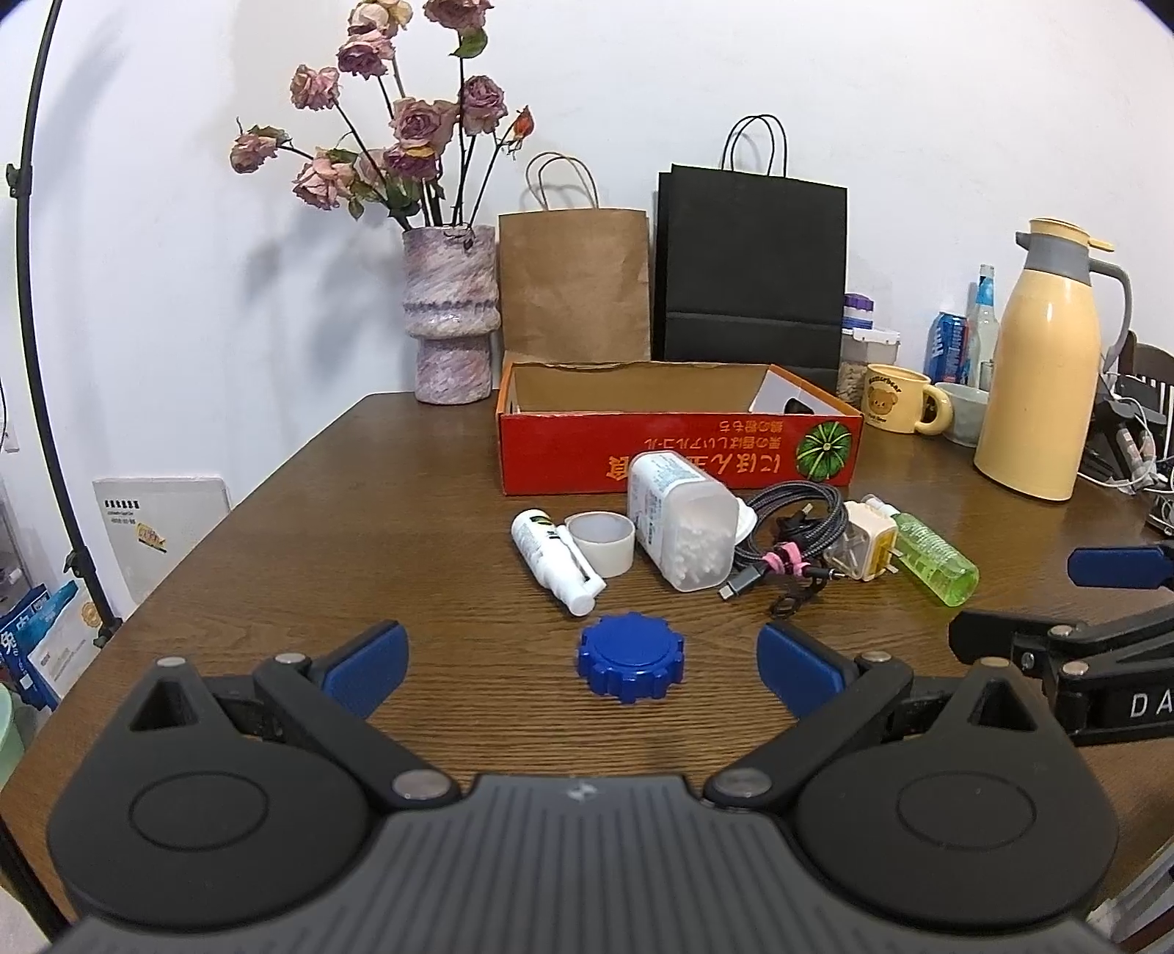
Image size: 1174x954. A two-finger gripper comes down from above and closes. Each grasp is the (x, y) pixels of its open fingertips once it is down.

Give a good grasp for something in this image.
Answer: [[559, 658], [702, 667]]

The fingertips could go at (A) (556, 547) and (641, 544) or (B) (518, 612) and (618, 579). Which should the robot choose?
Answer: B

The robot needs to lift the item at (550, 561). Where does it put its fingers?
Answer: [[499, 583], [617, 585]]

